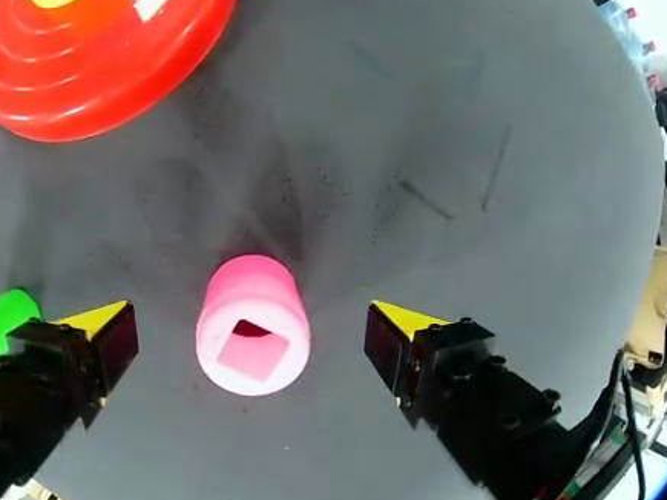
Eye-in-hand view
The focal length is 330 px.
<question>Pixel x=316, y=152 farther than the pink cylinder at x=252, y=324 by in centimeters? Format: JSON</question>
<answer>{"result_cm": 4.7}</answer>
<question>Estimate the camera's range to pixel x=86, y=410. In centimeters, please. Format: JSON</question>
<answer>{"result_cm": 6.1}</answer>
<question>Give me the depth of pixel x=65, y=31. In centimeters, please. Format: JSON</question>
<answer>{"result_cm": 7.8}</answer>
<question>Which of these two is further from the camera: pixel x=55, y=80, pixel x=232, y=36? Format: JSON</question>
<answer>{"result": "pixel x=232, y=36"}</answer>
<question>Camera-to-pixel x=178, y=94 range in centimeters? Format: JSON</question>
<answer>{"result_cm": 11.7}</answer>
